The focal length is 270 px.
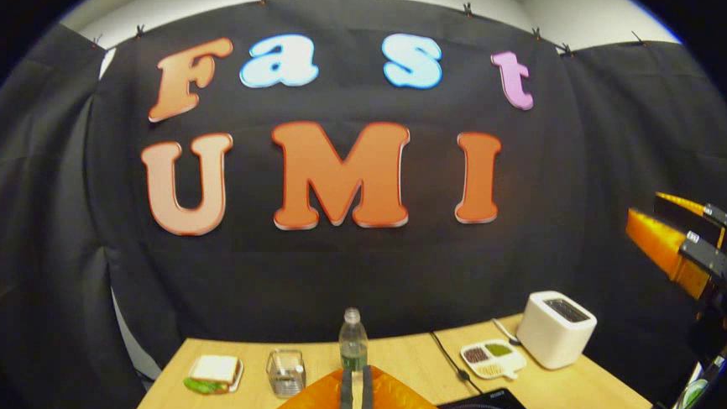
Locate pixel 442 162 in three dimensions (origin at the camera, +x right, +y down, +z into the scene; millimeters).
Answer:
(199, -123, 652)

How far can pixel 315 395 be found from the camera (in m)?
0.100

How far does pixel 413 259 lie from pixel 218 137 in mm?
607

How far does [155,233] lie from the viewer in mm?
583

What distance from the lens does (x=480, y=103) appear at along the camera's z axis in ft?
2.071

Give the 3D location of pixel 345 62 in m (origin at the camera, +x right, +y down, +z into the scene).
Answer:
(-0.042, -0.421, 0.608)

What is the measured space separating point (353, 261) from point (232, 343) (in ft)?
1.373

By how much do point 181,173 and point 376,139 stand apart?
1.657ft

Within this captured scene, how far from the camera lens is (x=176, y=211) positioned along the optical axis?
0.585m

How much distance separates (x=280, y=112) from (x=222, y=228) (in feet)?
1.176

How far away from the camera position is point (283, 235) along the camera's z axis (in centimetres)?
63.2

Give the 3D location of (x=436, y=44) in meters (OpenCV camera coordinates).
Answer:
(0.210, -0.535, 0.629)

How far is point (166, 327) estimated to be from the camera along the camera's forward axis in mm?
595

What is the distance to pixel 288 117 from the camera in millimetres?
599

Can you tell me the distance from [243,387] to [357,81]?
847 millimetres

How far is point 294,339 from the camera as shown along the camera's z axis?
0.677 meters

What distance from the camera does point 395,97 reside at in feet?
2.070

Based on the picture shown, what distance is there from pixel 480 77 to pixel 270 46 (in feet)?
1.860
